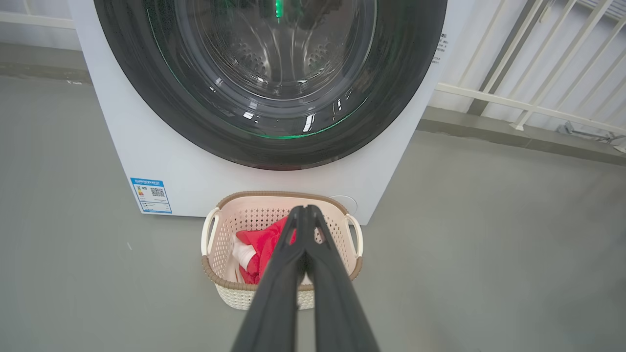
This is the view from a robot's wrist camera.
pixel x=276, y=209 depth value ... 58.5 centimeters.
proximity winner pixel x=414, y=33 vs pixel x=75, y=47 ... Pixel x=414, y=33.
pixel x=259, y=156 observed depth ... 46.3 centimeters.
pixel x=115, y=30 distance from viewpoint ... 31.1 centimeters.
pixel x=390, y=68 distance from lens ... 38.9 centimeters.
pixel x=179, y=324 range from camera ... 44.7 centimeters.
